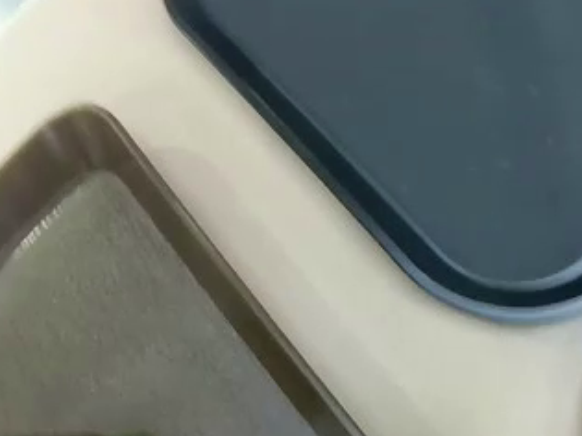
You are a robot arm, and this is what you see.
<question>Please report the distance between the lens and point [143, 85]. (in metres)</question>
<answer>0.287</answer>
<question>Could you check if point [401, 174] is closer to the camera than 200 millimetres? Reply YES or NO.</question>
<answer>NO</answer>
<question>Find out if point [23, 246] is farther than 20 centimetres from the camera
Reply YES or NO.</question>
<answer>YES</answer>
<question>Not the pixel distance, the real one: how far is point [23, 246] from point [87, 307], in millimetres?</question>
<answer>42</answer>
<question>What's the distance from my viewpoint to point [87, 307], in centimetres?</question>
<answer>26.6</answer>
